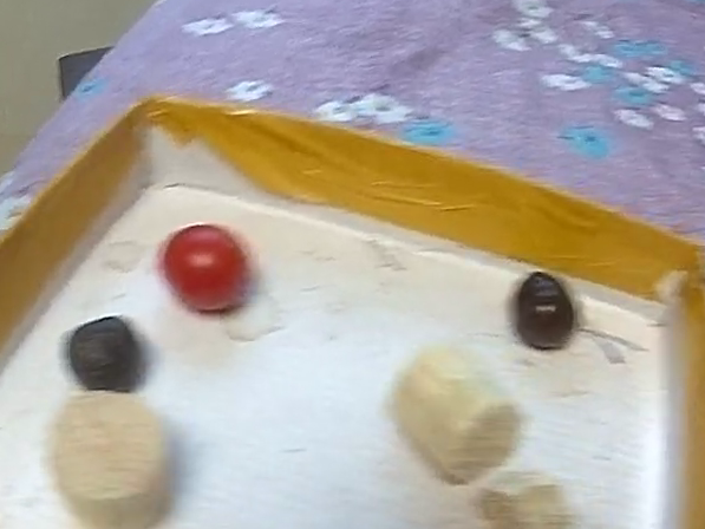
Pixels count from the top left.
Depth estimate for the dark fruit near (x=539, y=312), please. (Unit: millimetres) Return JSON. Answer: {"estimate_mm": 245}
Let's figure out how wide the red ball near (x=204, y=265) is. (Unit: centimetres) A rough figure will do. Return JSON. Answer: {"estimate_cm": 3}
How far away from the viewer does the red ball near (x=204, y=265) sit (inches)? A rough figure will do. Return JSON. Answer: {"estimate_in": 9}
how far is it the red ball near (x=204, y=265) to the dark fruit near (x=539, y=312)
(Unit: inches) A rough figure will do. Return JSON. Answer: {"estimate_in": 5}
